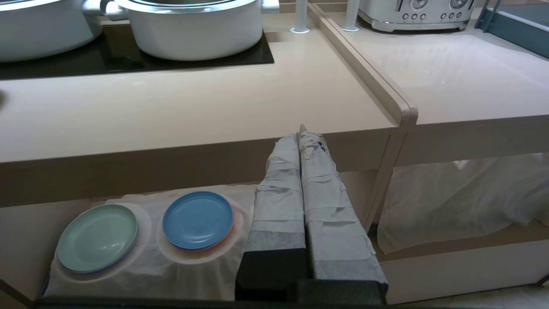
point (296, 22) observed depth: 76.7 cm
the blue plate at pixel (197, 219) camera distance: 77.9 cm
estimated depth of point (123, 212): 78.3 cm
